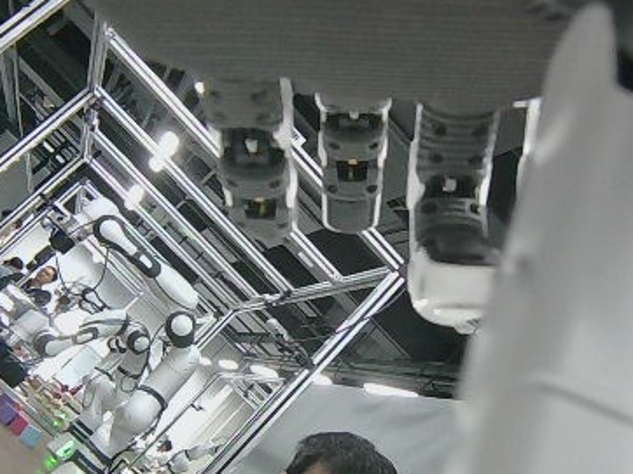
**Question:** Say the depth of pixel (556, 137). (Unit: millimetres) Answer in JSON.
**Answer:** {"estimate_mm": 84}

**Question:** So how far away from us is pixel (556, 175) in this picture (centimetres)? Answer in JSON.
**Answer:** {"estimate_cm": 8.2}

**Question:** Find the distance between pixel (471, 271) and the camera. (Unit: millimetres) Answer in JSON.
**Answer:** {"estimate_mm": 178}

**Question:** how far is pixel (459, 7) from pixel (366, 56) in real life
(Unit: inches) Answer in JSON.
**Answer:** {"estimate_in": 0.7}

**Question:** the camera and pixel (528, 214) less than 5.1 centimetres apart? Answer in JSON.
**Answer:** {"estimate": false}

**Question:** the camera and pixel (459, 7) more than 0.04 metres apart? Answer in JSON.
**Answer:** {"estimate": true}

